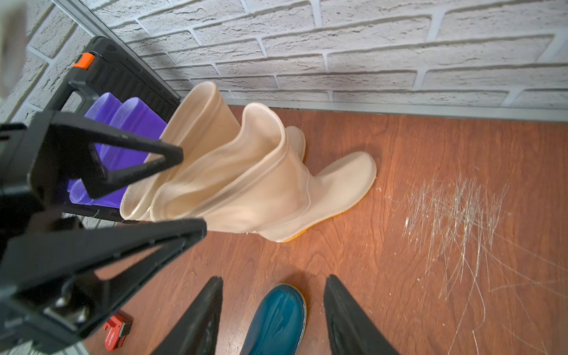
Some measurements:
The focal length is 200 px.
1. depth of pixel 472,153
33.5 cm.
2. Say the depth of pixel 289,228.
36.9 cm.
3. Range to pixel 214,312?
7.5 cm.
4. Which lies at the greater depth: pixel 231,75 or pixel 305,46?
Pixel 231,75.
5. How far away does pixel 111,111 sit from the point where this was shot?
35.1 cm.
6. Give the depth of pixel 390,174 relative to the camera.
37.2 cm.
